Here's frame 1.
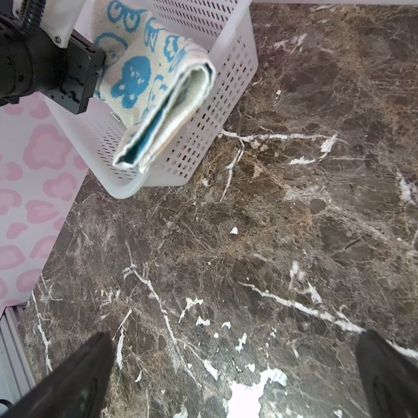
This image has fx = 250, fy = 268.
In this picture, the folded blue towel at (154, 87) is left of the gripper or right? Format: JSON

{"estimate": "left"}

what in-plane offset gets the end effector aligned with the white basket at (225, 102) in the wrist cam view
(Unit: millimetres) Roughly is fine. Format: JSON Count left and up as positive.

{"left_mm": 5, "up_mm": 46}

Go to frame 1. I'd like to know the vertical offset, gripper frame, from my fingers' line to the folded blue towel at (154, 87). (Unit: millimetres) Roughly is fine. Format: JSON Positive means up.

{"up_mm": 69}

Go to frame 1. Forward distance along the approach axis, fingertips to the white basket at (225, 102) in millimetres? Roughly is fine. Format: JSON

{"estimate_mm": 279}

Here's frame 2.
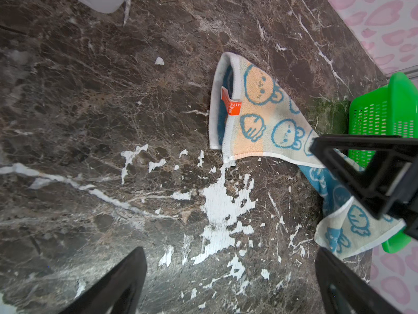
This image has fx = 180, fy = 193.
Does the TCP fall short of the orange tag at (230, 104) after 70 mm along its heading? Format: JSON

{"estimate": true}

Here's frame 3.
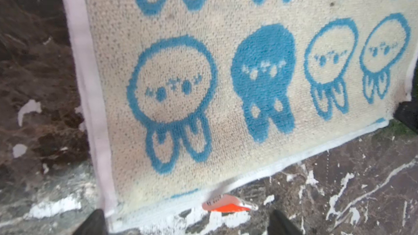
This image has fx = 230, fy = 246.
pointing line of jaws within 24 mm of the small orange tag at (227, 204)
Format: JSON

{"estimate": false}

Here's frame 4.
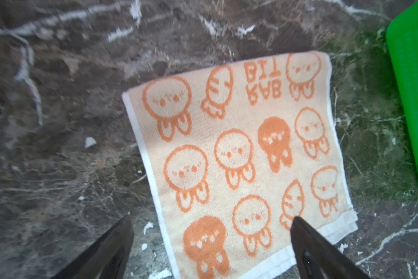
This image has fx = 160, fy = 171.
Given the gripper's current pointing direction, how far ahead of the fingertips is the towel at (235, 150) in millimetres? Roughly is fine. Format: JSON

{"estimate_mm": 105}

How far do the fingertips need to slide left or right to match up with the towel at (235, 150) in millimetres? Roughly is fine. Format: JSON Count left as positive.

{"left_mm": -32}

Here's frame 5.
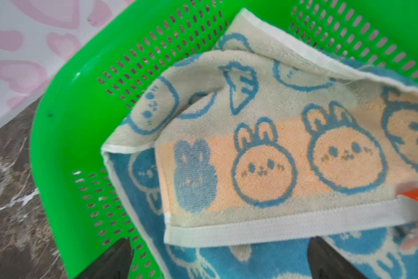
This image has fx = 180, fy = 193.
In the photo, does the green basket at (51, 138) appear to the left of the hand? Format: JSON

{"estimate": true}

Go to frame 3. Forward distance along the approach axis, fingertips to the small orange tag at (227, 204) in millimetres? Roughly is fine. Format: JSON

{"estimate_mm": 44}

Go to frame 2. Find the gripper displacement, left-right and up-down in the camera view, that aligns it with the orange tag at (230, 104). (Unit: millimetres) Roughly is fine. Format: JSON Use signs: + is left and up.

{"left_mm": -5, "up_mm": 45}

